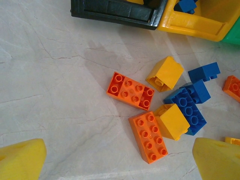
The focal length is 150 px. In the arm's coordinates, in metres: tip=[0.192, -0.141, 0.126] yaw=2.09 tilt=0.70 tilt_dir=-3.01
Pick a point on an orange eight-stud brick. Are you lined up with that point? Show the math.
Orange eight-stud brick: pixel (148, 136)
Going straight down, the gripper lands at: (93, 131)
Error right in the picture ~ 0.070 m
Error up in the picture ~ -0.008 m
Picture right, in the arm's axes = (cos(yaw), sin(yaw)) = (cos(2.09), sin(2.09)) = (-0.496, 0.868)
Picture up, in the arm's axes = (-sin(yaw), cos(yaw)) = (-0.868, -0.496)
Move = error right * picture right + error up * picture up = 0.070 * (-0.496, 0.868) + (-0.008) * (-0.868, -0.496) = (-0.028, 0.065) m
New position = tip + move = (0.192, -0.141) + (-0.028, 0.065) = (0.164, -0.076) m
Distance to move = sqrt((-0.028)**2 + 0.065**2) = 0.071 m
Lined up (within 0.02 m)? 0.071 >= 0.02, so no
